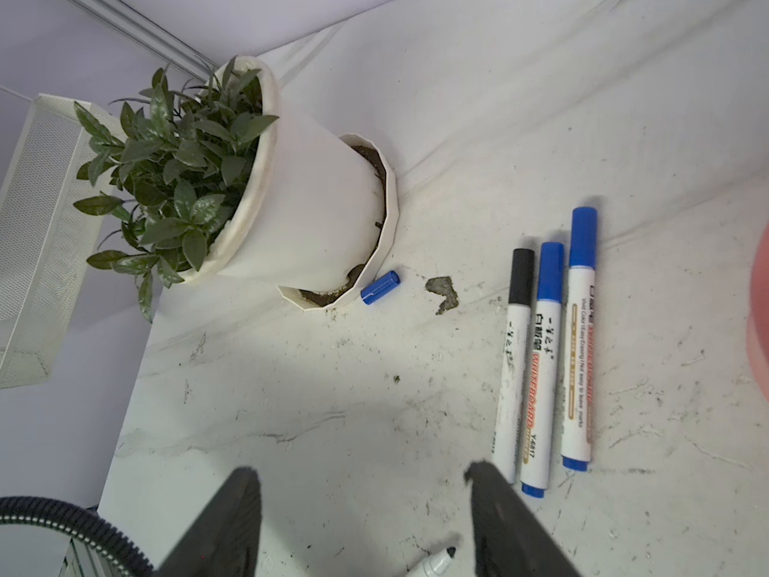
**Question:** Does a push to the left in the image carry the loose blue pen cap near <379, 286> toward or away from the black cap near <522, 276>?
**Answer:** away from

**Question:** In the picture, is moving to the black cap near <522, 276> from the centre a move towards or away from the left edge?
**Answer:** away from

